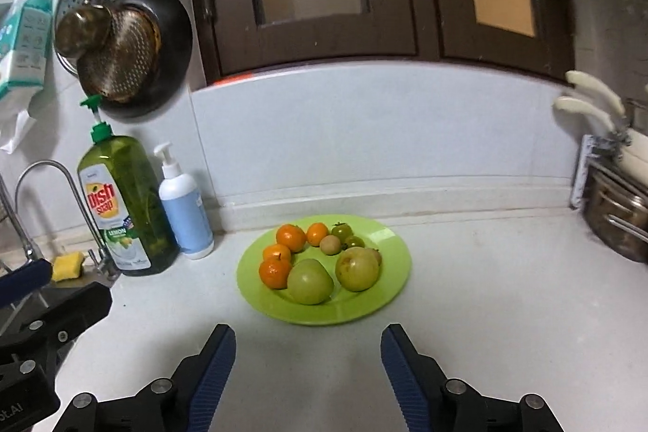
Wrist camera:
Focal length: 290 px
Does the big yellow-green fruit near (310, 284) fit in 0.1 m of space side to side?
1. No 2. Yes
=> 2
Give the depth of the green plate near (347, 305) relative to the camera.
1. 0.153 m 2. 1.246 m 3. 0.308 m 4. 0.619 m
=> 3
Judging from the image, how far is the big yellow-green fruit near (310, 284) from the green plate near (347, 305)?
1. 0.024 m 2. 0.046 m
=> 2
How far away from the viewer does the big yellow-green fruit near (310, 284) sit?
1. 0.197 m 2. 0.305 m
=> 2
